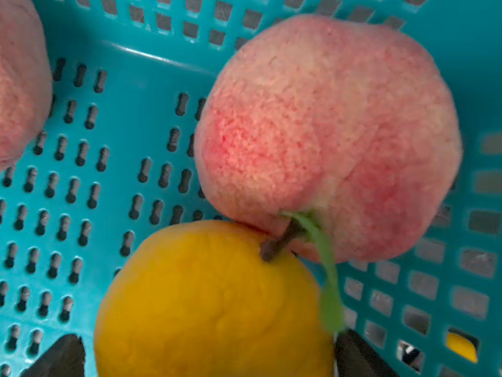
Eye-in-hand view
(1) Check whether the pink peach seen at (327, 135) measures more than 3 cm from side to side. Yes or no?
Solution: Yes
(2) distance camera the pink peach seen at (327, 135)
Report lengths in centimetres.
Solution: Approx. 7.6 cm
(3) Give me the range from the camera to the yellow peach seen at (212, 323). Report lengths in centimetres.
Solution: Approx. 7.7 cm
